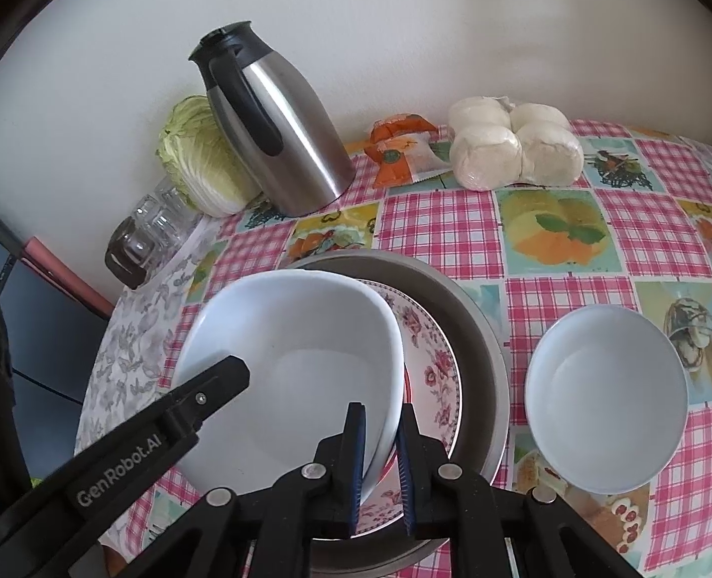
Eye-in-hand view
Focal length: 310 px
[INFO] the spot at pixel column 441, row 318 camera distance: 0.192 metres.
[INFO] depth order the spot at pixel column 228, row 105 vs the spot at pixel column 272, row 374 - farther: The spot at pixel column 228, row 105.
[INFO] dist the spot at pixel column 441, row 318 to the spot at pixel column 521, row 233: 0.143 metres.
